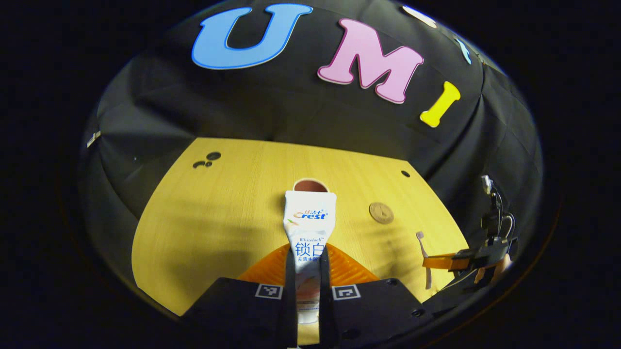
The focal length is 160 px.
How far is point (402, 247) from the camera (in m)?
0.337
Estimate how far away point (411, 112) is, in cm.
48.4
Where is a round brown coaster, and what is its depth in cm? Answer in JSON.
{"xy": [381, 213], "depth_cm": 42.4}
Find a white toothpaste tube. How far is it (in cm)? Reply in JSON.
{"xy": [309, 223], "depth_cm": 12.7}
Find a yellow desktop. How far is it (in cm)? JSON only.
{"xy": [218, 218], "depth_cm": 29.3}
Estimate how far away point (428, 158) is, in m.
0.736
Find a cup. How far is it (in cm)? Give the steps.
Pixel: (310, 184)
Edges: (294, 183), (326, 185)
Apparent size = √((326 − 294)² + (185 − 183)²) = 32 px
Real size ≈ 6.7 cm
Distance = focal length × real size / apparent size = 160 × 6.7 / 32 = 33.5 cm
